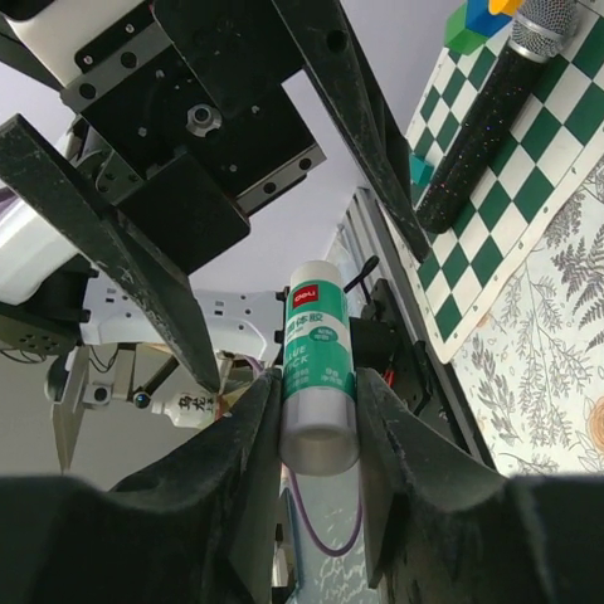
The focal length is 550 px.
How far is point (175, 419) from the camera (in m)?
1.08
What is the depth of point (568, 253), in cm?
40.8
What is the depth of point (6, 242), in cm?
40.0
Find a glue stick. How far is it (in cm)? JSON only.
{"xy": [320, 441], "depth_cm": 12.4}
